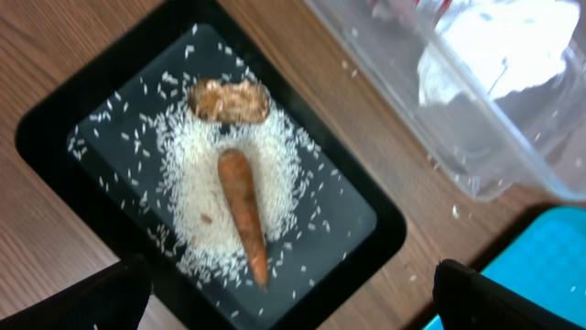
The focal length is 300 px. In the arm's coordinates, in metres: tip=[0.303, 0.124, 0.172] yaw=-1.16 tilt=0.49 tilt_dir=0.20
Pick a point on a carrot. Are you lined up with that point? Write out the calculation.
Carrot: pixel (234, 172)
Spot straight below the gripper: (271, 208)
Gap right in the image ≈ -0.031 m
Gap up in the image ≈ 0.031 m
Image right, in the arm's axes = (cos(yaw), sin(yaw)) = (cos(-1.16), sin(-1.16)) = (0.399, -0.917)
Image up, in the arm's axes = (-sin(yaw), cos(yaw)) = (0.917, 0.399)
Move = gap right × image right + gap up × image up = -0.031 × (0.399, -0.917) + 0.031 × (0.917, 0.399) = (0.016, 0.041) m
Target = tip + move = (0.303, 0.124) + (0.016, 0.041) = (0.319, 0.165) m
Distance to move = √(0.016² + 0.041²) = 0.044 m
Lined up (within 0.02 m)? 0.044 ≥ 0.02, so no
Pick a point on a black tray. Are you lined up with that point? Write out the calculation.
Black tray: pixel (41, 134)
Spot straight below the gripper: (271, 208)
Gap right in the image ≈ -0.183 m
Gap up in the image ≈ 0.059 m
Image right, in the arm's axes = (cos(yaw), sin(yaw)) = (cos(-1.16), sin(-1.16)) = (0.399, -0.917)
Image up, in the arm's axes = (-sin(yaw), cos(yaw)) = (0.917, 0.399)
Move = gap right × image right + gap up × image up = -0.183 × (0.399, -0.917) + 0.059 × (0.917, 0.399) = (-0.019, 0.191) m
Target = tip + move = (0.303, 0.124) + (-0.019, 0.191) = (0.284, 0.315) m
Distance to move = √((-0.019)² + 0.191²) = 0.192 m
Lined up (within 0.02 m)? 0.192 ≥ 0.02, so no
